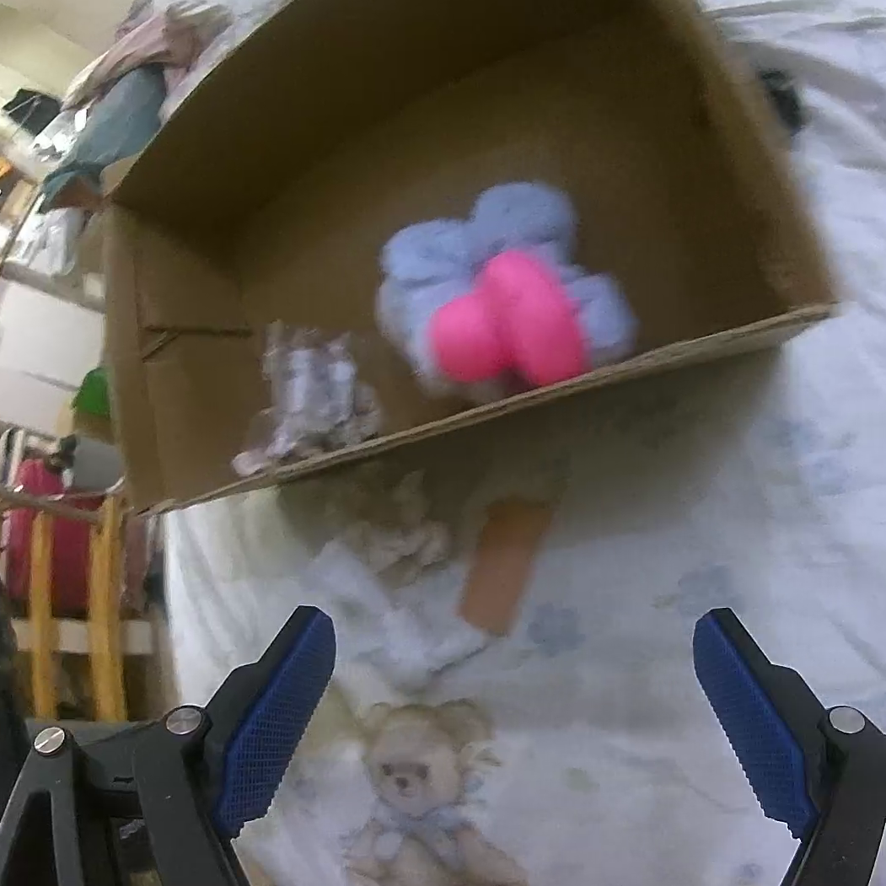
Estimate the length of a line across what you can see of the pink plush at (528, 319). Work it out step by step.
Actual size ≈ 2.2 cm
Edge pixels: (500, 333), (569, 300)
Apparent size = √((569 − 500)² + (333 − 300)²) = 76 px
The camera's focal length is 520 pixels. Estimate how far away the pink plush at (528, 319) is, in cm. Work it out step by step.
Distance = focal length × actual size / apparent size = 520 × 2.2 / 76 = 15.1 cm
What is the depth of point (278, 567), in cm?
26.9
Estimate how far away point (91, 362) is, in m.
1.94
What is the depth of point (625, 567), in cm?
18.7
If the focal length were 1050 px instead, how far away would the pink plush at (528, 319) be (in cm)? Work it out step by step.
Distance = focal length × actual size / apparent size = 1050 × 2.2 / 76 = 30.4 cm
